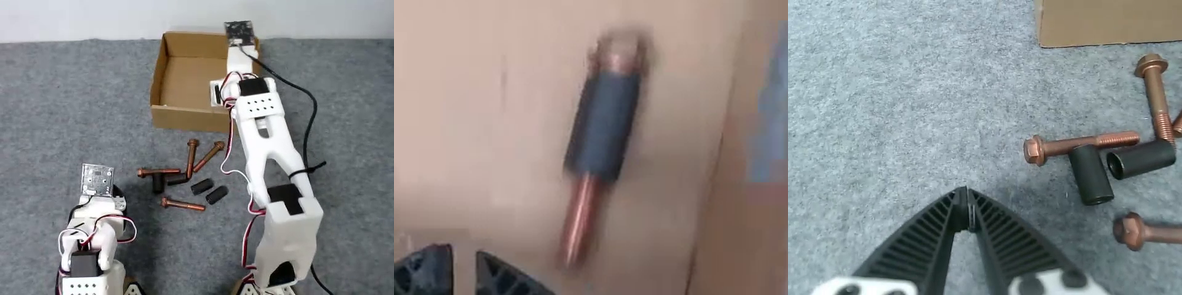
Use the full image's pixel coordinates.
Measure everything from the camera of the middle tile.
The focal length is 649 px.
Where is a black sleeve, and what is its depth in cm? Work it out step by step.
Location: (602, 138)
Opposite edges: (590, 174), (615, 73)
Span in pixels = sqrt((615 - 590)^2 + (174 - 73)^2) = 104 px
Actual span: about 3.3 cm
Distance = focal length * actual span / span in pixels = 649 * 3.3 / 104 = 20.6 cm
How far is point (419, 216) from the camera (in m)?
0.21
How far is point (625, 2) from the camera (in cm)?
22.6
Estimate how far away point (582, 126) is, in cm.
20.6
